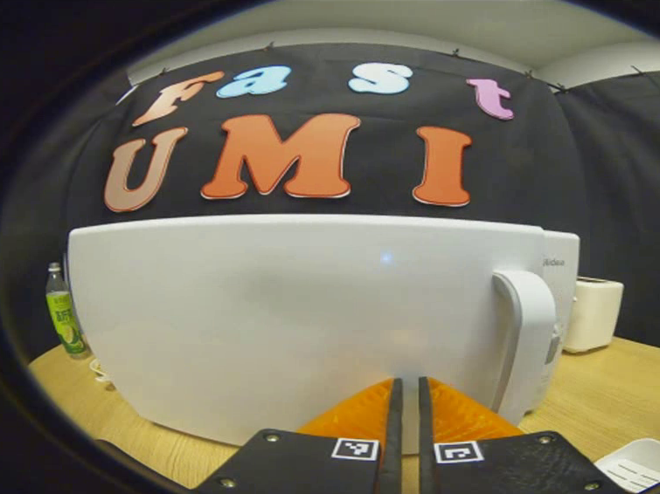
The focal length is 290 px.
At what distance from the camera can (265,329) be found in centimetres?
14.8

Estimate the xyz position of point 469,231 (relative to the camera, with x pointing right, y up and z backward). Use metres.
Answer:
(0.075, 0.011, -0.137)

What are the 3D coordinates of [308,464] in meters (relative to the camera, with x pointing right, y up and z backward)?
(-0.014, -0.075, -0.063)

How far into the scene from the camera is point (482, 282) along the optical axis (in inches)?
5.40

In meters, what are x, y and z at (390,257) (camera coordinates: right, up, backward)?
(0.031, -0.006, -0.141)

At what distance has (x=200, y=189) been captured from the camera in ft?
2.176

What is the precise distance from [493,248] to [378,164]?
1.745ft

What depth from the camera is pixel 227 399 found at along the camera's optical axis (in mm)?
157

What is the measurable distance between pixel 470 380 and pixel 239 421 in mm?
167

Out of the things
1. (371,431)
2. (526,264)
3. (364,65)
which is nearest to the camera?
(371,431)

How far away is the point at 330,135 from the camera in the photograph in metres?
0.647

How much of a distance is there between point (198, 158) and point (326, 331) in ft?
2.338

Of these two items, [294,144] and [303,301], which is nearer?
[303,301]

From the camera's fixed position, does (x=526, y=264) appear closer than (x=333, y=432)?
No

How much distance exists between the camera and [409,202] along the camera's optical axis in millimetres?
615

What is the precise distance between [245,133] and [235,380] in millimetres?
690

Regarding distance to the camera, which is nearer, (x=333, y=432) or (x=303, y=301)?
(x=333, y=432)

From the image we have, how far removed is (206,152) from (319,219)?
0.681 m

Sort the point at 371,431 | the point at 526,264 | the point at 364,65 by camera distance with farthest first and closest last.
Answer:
the point at 364,65, the point at 526,264, the point at 371,431

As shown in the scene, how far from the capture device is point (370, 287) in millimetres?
142

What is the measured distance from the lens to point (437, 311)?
0.140m

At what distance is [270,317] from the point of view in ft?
0.483

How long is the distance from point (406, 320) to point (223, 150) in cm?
70.3
